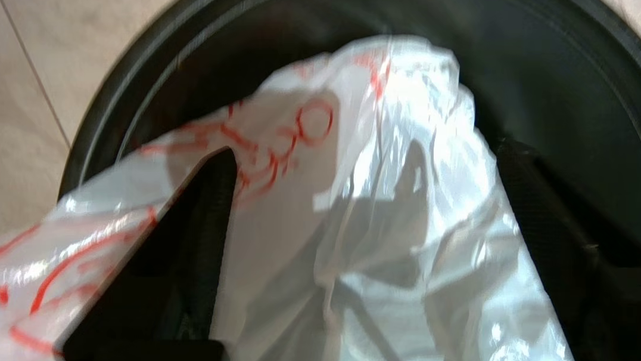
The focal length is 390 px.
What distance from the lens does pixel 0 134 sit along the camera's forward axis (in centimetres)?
42.7

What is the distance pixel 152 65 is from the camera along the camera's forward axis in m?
0.20

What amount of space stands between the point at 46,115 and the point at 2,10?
0.390 ft

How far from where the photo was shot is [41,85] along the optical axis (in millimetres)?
427

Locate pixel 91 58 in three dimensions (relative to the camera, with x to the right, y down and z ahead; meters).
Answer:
(-0.249, -0.133, 0.428)

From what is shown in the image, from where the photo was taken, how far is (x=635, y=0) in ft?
1.15

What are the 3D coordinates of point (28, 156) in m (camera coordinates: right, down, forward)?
(-0.315, -0.027, 0.429)

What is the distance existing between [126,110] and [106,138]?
1.8cm

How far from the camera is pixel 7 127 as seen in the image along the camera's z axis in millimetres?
427

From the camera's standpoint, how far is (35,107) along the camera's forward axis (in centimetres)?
42.8

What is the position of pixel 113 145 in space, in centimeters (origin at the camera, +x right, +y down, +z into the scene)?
(-9.8, -1.7, 18.7)

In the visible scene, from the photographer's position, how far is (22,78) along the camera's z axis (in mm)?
426

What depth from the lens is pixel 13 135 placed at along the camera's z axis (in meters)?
0.43

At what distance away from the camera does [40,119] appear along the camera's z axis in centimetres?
42.8

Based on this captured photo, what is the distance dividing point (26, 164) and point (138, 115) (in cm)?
32.2
